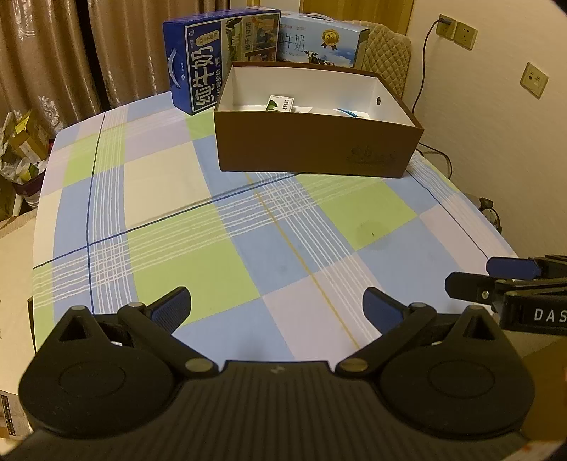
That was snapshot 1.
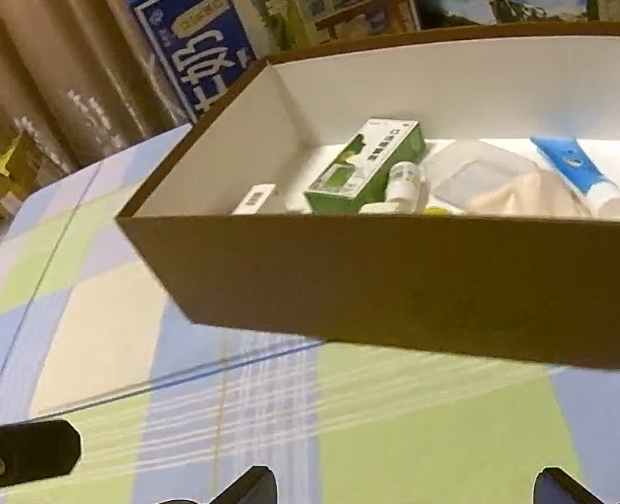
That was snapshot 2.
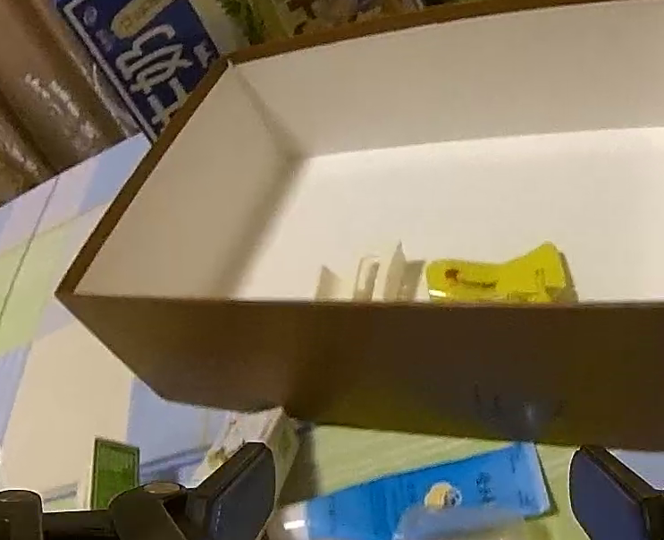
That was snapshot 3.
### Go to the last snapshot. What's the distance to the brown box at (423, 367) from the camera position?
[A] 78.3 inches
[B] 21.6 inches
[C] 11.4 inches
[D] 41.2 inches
[C]

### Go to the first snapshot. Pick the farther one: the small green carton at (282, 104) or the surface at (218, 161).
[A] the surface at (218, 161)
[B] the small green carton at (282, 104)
[B]

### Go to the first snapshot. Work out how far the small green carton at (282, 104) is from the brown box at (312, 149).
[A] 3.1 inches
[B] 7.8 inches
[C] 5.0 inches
[B]

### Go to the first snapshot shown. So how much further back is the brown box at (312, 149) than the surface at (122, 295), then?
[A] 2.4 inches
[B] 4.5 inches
[B]

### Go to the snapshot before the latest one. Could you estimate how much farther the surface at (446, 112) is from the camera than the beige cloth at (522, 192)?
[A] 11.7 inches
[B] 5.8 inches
[B]

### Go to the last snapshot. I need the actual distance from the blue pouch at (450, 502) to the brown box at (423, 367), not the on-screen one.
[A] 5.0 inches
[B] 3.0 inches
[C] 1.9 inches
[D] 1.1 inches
[B]

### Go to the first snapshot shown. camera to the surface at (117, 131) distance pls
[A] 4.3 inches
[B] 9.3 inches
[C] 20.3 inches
[C]

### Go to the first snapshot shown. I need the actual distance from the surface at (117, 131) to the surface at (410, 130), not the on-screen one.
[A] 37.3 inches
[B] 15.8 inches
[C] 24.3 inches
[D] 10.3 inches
[C]

